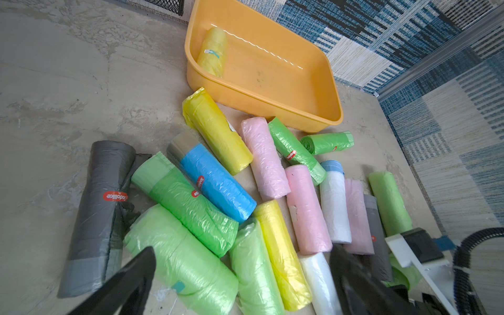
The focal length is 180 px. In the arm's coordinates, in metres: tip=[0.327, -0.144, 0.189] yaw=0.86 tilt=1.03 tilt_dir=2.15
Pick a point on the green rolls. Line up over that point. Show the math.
Green rolls: at (185, 253)
Going straight down, the gripper lands at: (196, 254)
Error right in the image ≈ -0.012 m
Error up in the image ≈ 0.000 m
Image right, in the arm's axes = (cos(yaw), sin(yaw)) = (cos(0.86), sin(0.86)) = (0.652, 0.758)
Image up, in the arm's axes = (-sin(yaw), cos(yaw)) = (-0.758, 0.652)
Move = error right * image right + error up * image up = -0.012 * (0.652, 0.758) + 0.000 * (-0.758, 0.652) = (-0.008, -0.009) m
New position = tip + move = (0.327, -0.144) + (-0.008, -0.009) = (0.319, -0.153) m
Length of the move = sqrt((-0.008)^2 + (-0.009)^2) = 0.012 m
Lined up to begin with (within 0.02 m)? 0.012 < 0.02, so yes
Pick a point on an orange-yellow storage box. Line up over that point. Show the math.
Orange-yellow storage box: at (272, 71)
Going straight down, the gripper lands at: (196, 254)
Error right in the image ≈ 0.151 m
Error up in the image ≈ 0.387 m
Image right, in the arm's axes = (cos(yaw), sin(yaw)) = (cos(0.86), sin(0.86)) = (0.652, 0.758)
Image up, in the arm's axes = (-sin(yaw), cos(yaw)) = (-0.758, 0.652)
Move = error right * image right + error up * image up = 0.151 * (0.652, 0.758) + 0.387 * (-0.758, 0.652) = (-0.195, 0.367) m
New position = tip + move = (0.327, -0.144) + (-0.195, 0.367) = (0.132, 0.223) m
Length of the move = sqrt((-0.195)^2 + 0.367^2) = 0.416 m
Lined up to begin with (within 0.02 m)? 0.416 >= 0.02, so no
